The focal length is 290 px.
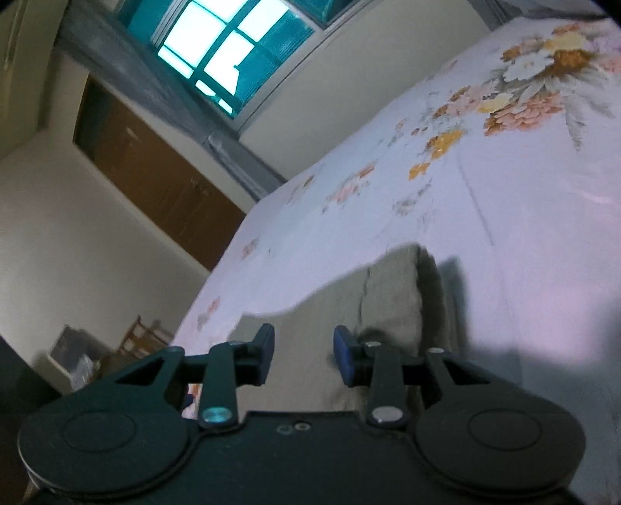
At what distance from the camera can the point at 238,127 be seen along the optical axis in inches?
62.84

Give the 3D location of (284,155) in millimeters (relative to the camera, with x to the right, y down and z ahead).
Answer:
(-148, -680, 1636)

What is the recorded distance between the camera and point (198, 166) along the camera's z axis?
5.875 feet

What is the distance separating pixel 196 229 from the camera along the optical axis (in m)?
2.20

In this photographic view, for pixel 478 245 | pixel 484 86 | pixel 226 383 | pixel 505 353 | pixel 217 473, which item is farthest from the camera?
pixel 484 86

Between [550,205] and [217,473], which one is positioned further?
[550,205]

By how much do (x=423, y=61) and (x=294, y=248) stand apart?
1320 mm

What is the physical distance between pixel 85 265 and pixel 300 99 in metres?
2.06

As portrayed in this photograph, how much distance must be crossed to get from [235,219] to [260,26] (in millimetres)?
1332

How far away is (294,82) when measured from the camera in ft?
4.38

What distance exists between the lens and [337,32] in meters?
1.10

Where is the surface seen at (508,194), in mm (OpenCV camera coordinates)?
(155, -59, 181)

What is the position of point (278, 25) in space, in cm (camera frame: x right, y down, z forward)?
(-16.9, -135.2, 117.1)

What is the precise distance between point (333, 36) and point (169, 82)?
1012mm

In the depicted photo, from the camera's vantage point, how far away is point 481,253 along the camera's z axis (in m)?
0.17

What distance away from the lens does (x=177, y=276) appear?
7.923 ft

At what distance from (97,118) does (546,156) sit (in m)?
2.68

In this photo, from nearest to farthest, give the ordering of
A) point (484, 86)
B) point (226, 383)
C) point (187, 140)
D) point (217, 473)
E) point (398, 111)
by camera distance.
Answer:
point (217, 473)
point (226, 383)
point (484, 86)
point (398, 111)
point (187, 140)

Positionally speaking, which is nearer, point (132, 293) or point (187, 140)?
point (187, 140)

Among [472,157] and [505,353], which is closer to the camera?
[505,353]

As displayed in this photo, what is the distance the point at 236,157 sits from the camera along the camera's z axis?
5.234ft

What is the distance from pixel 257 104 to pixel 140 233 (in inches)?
62.81

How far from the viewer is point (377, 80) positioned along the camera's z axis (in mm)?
1220
